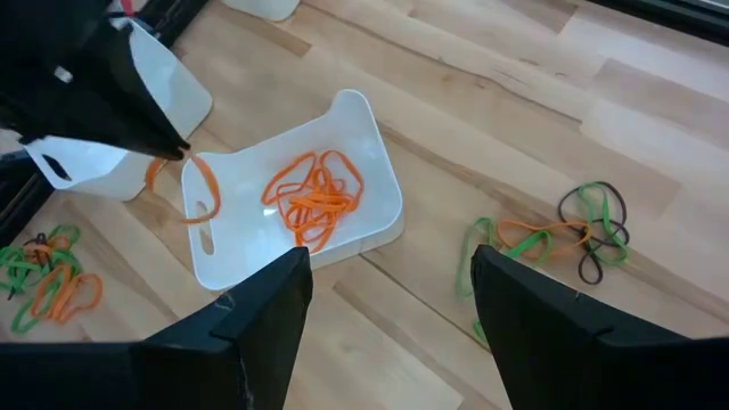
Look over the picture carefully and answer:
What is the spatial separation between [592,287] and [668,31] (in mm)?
265

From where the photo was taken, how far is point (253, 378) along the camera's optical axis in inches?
2.50

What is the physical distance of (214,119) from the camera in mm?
475

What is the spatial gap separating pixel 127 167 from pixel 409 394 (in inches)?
15.37

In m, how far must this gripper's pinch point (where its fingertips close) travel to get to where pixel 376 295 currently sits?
0.263

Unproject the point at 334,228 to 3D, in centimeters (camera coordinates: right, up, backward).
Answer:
(-3.0, -2.5, -38.6)

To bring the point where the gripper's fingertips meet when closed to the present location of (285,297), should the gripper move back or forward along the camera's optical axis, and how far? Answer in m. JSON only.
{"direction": "back", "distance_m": 0.030}

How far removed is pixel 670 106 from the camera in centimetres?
34.2

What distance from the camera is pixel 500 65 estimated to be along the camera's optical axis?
0.396 m

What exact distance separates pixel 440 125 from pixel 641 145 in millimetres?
186

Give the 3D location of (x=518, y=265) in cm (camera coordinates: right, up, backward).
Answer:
(3.9, -1.5, -9.2)

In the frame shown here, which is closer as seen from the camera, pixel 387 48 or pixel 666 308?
pixel 666 308

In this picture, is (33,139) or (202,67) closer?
(33,139)

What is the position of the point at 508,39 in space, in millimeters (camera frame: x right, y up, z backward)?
(158, 179, -402)

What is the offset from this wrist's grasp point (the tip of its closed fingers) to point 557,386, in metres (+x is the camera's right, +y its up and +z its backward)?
(0.026, -0.016, 0.040)

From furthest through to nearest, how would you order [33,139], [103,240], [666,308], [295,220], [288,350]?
1. [103,240]
2. [295,220]
3. [666,308]
4. [33,139]
5. [288,350]

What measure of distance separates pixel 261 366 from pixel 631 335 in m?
0.063

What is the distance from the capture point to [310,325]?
0.371m

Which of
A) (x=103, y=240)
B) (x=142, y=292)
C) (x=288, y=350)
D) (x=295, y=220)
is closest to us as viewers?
(x=288, y=350)

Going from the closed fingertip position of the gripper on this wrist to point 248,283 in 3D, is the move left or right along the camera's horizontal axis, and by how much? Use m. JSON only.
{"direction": "left", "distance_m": 0.035}

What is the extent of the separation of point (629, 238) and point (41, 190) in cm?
70.0

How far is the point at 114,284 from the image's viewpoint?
0.444 metres

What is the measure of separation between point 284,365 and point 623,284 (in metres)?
0.334

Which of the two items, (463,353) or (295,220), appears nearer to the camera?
(463,353)

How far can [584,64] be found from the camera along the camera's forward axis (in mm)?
373

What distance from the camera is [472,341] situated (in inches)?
13.01

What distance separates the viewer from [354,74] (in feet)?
1.441
